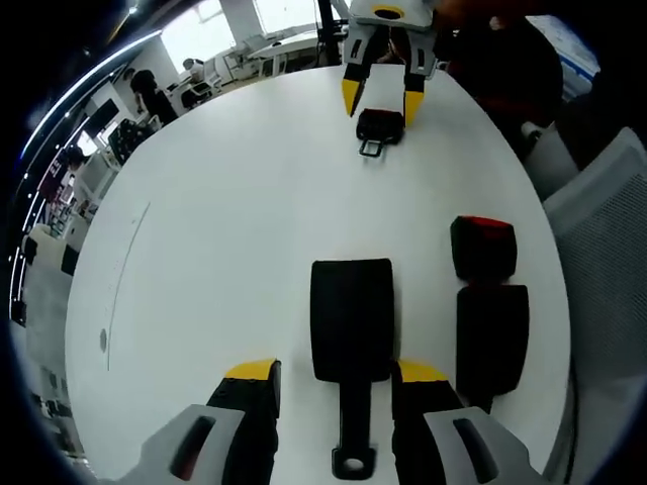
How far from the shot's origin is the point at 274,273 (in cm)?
16.9

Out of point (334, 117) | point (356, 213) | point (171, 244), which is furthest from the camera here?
point (334, 117)

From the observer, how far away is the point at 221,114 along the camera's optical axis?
33.6 cm

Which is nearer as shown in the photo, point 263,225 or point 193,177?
point 263,225

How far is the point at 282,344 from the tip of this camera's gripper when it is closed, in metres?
0.05

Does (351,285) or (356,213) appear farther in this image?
(356,213)

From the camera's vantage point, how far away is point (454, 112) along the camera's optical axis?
0.23 m

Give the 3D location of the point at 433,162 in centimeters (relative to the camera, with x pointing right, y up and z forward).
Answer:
(10.5, 10.0, 19.2)

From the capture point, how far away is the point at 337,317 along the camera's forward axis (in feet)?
0.39

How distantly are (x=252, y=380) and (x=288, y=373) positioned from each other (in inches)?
2.43

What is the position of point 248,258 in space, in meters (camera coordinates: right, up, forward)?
(-0.075, -0.001, 0.178)

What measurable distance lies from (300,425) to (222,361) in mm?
81

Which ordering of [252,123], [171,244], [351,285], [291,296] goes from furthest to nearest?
[252,123]
[171,244]
[291,296]
[351,285]

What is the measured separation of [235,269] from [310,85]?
0.38 meters

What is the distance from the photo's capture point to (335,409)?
0.399 feet

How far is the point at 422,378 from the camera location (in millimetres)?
78

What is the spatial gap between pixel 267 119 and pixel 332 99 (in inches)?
4.25

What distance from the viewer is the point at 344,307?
0.397 feet

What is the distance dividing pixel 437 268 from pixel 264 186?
184 millimetres

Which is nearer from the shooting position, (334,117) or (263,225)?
(263,225)

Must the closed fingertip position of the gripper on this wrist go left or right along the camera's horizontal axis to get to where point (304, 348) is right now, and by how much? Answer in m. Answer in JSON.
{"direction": "left", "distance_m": 0.024}

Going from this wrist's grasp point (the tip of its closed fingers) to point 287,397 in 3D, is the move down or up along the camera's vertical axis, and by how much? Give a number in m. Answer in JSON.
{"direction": "down", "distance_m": 0.043}

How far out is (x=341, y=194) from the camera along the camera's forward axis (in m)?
0.19

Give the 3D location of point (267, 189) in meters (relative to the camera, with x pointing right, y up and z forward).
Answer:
(-0.069, 0.071, 0.208)

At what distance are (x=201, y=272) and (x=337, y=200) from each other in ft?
0.48

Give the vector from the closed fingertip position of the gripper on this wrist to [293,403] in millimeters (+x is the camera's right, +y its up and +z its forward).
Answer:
(-32, -47, 11)

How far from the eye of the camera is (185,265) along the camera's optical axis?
18.9cm
